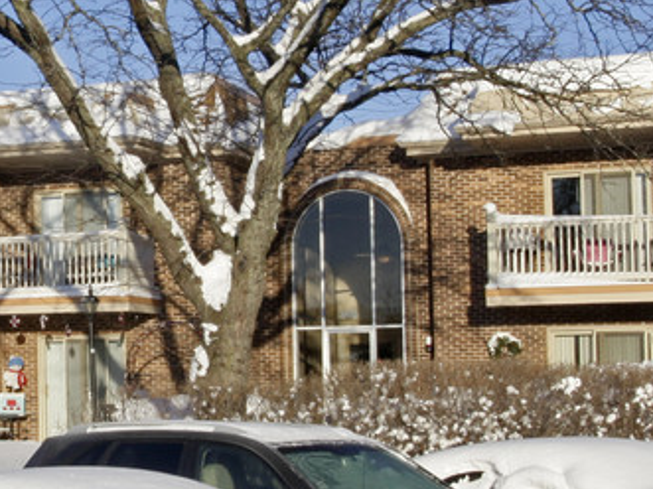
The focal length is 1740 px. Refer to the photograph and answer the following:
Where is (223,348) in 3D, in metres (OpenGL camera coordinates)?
(-1.35, -1.36, -22.78)

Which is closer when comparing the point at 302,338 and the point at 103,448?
the point at 103,448

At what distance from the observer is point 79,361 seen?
31125 mm

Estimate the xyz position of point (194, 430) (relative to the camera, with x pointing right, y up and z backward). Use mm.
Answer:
(-803, -1131, -10492)

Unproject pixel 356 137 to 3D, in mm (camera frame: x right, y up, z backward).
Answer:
(464, 1803, -29546)

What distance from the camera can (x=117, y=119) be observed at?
28308 mm

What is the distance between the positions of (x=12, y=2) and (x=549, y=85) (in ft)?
25.4

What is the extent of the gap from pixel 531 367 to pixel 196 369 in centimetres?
617

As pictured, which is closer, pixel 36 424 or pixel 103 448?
pixel 103 448

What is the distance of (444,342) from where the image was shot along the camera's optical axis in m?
29.0

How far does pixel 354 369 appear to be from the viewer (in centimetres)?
1984

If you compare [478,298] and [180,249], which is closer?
[180,249]

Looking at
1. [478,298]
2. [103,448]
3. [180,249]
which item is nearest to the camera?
[103,448]

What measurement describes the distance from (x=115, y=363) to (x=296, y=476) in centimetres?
2109

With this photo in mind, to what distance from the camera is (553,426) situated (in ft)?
61.7

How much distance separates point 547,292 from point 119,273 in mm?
7266

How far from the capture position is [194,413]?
67.8ft

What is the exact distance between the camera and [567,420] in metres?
18.9

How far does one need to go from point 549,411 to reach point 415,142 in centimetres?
1029

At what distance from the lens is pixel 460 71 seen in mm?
22781

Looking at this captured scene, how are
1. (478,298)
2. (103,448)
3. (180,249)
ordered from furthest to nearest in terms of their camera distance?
(478,298) → (180,249) → (103,448)

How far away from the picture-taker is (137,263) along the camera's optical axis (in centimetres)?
2966

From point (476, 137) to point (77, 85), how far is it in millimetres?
6981
